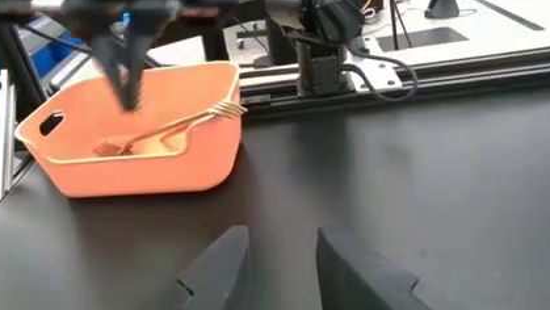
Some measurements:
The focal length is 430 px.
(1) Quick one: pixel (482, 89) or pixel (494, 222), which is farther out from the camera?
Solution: pixel (482, 89)
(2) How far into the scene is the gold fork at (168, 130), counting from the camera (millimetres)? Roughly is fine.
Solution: about 486 mm
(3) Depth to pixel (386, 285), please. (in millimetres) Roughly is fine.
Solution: about 73 mm
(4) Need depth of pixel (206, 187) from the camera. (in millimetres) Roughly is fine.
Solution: about 396 mm
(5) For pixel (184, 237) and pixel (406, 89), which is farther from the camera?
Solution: pixel (406, 89)
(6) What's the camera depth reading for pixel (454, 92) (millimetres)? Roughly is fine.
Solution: about 500 mm
